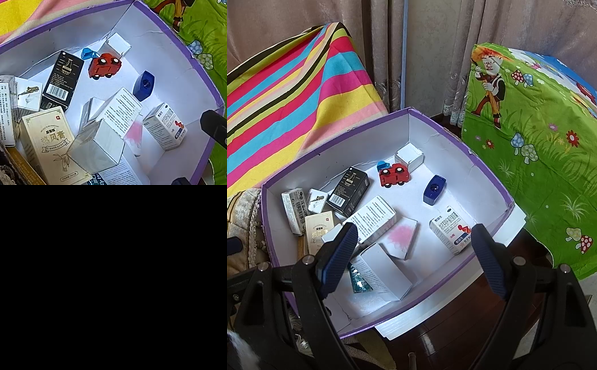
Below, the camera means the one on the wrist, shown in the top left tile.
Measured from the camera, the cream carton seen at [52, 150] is twenty-two centimetres away.
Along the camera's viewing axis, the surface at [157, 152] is thirty-five centimetres out.
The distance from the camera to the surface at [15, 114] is twenty-two centimetres.
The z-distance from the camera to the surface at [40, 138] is twenty-two centimetres.
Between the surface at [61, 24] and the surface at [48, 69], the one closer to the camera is the surface at [61, 24].
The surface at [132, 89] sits thirty-nine centimetres from the camera.
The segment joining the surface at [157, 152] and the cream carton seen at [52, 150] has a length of twenty centimetres.
